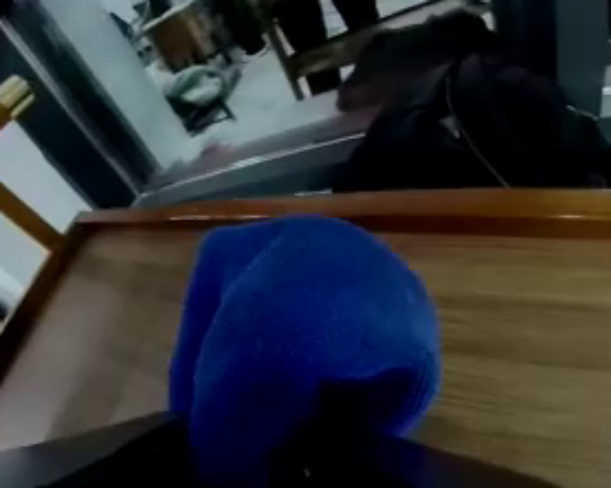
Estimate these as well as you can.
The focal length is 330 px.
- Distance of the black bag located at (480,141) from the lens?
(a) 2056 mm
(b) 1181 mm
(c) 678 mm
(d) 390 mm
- (d) 390 mm
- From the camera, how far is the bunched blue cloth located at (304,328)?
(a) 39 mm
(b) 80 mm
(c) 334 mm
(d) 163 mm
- (b) 80 mm
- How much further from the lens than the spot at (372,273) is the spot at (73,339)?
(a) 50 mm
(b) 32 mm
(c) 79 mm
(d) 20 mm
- (c) 79 mm
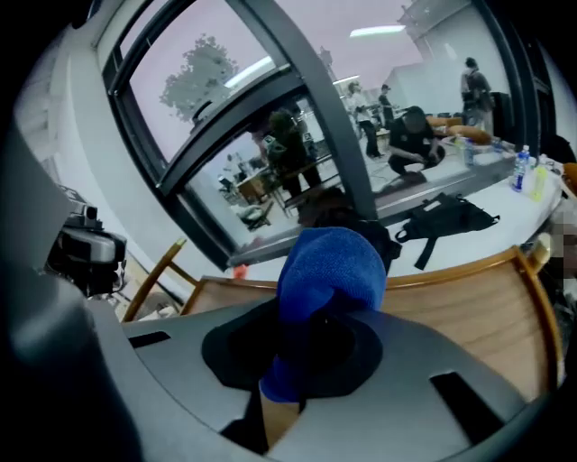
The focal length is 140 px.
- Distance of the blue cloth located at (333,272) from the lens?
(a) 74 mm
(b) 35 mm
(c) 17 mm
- (a) 74 mm
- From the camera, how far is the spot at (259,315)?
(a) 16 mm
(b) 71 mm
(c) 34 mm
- (b) 71 mm
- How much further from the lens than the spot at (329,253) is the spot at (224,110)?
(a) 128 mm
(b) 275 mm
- (b) 275 mm
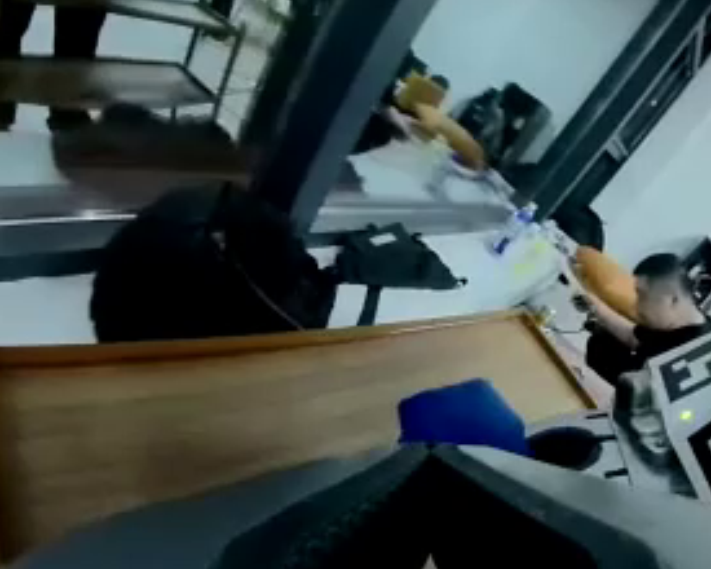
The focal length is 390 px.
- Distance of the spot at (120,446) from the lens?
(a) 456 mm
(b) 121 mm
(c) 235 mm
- (c) 235 mm
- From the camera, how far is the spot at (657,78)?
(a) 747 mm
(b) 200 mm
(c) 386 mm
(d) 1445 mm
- (d) 1445 mm
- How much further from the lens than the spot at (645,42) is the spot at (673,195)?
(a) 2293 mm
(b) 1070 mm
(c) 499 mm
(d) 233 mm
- (b) 1070 mm
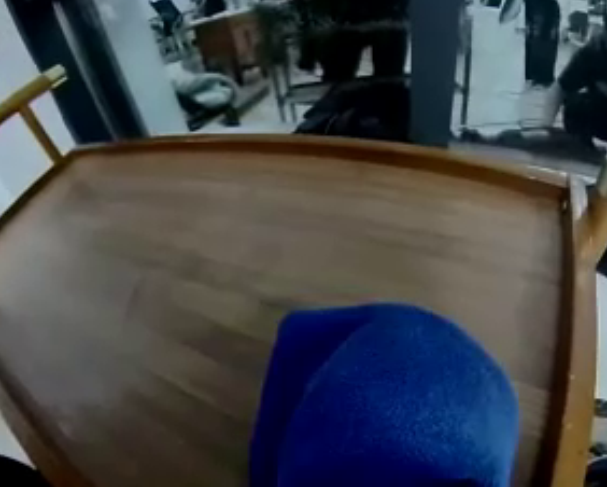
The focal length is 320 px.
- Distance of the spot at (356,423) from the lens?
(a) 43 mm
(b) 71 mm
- (b) 71 mm
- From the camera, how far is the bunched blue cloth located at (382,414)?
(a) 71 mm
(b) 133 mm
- (a) 71 mm
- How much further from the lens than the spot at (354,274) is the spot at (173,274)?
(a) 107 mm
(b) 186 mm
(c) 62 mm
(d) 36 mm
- (d) 36 mm
